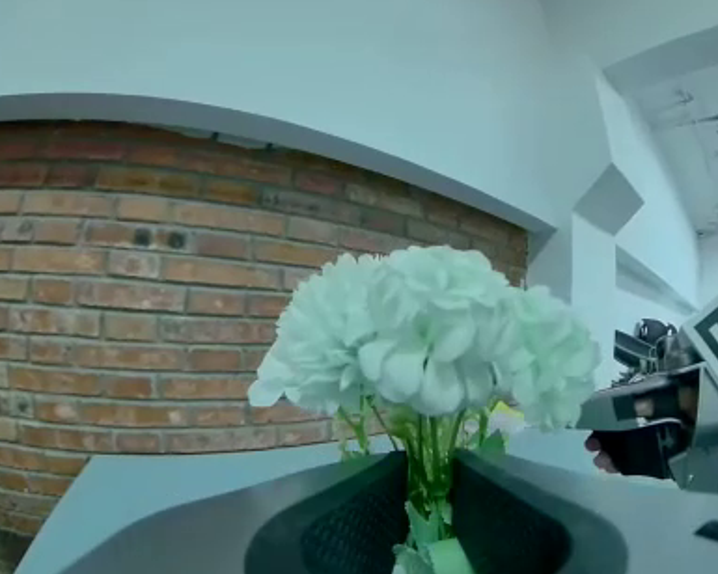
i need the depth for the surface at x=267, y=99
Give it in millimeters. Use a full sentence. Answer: Relative to the camera, the surface at x=267, y=99 sits at a depth of 497 mm.
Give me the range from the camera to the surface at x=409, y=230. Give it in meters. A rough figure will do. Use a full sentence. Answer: Seen from the camera, the surface at x=409, y=230 lies at a depth of 0.75 m.
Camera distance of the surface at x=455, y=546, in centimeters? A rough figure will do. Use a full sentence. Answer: Relative to the camera, the surface at x=455, y=546 sits at a depth of 8 cm.
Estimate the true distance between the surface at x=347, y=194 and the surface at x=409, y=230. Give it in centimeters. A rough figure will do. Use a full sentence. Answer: The surface at x=347, y=194 and the surface at x=409, y=230 sit about 19 cm from each other.
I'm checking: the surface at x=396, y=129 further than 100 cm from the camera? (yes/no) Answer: No.
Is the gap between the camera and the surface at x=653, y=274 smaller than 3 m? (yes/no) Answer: Yes.
